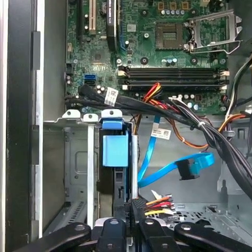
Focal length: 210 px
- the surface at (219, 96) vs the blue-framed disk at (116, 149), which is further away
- The surface at (219, 96).
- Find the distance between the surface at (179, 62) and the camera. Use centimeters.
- ~32.2 centimeters.
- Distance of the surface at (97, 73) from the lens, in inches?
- ~12.5 inches.
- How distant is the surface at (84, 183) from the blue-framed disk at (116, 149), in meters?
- ~0.175 meters.
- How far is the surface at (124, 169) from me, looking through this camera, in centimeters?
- ~18.0 centimeters.
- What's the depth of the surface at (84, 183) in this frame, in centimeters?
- ~32.4 centimeters.
